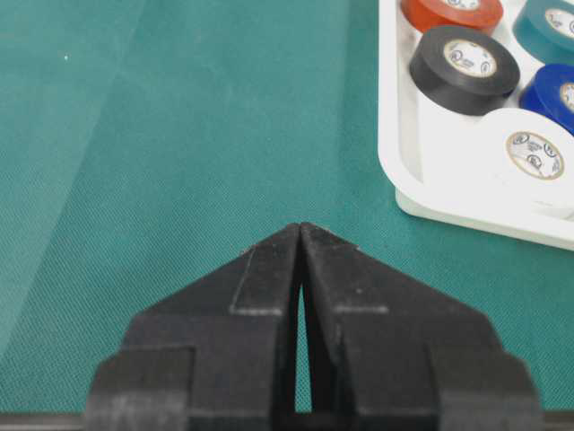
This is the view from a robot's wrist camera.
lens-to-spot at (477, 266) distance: 23 cm
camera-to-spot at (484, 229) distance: 23 cm
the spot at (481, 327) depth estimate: 8 cm
